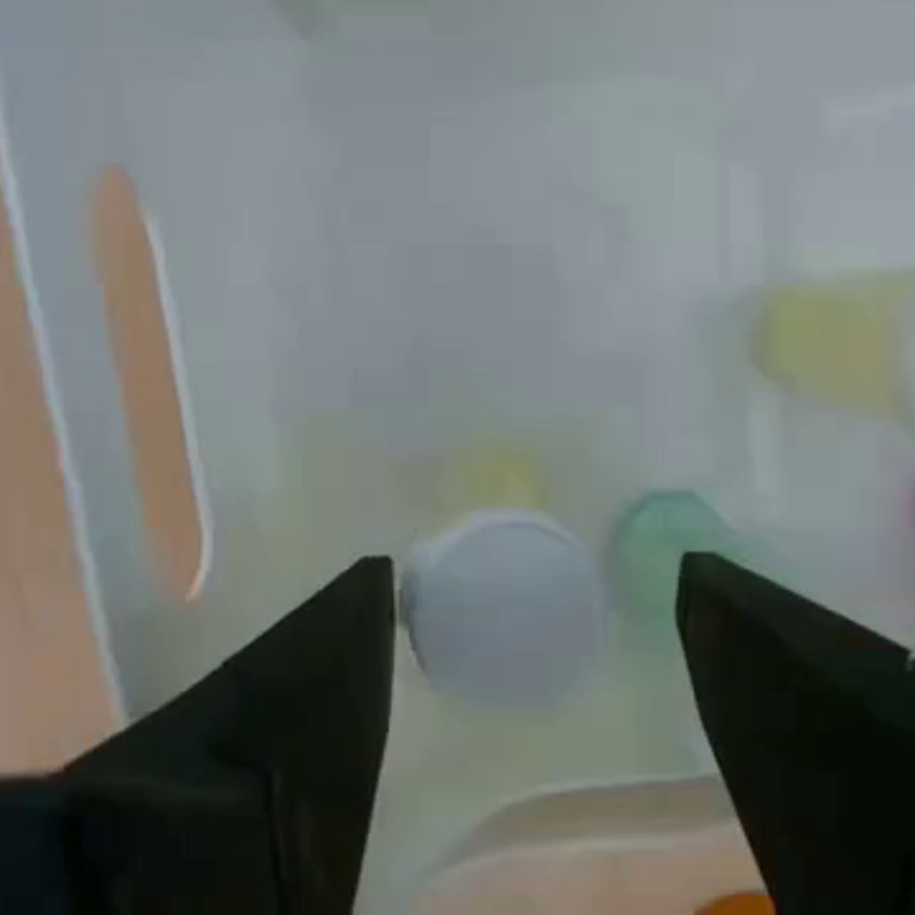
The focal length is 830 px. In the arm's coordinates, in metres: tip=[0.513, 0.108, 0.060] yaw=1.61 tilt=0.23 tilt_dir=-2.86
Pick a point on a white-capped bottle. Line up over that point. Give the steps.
White-capped bottle: pixel (501, 606)
Spot straight below the gripper: (548, 599)
Offset right in the picture ≈ -0.006 m
Offset up in the picture ≈ 0.000 m
Picture right, in the arm's axes = (cos(yaw), sin(yaw)) = (cos(1.61), sin(1.61)) = (-0.039, 0.999)
Picture up, in the arm's axes = (-sin(yaw), cos(yaw)) = (-0.999, -0.039)
Move = offset right × picture right + offset up × picture up = -0.006 × (-0.039, 0.999) + 0.000 × (-0.999, -0.039) = (0.000, -0.006) m
Target = tip + move = (0.513, 0.108) + (0.000, -0.006) = (0.513, 0.102) m
Length of the move = √(0.000² + (-0.006)²) = 0.006 m
Lined up to begin with (within 0.02 m)? 0.006 < 0.02, so yes
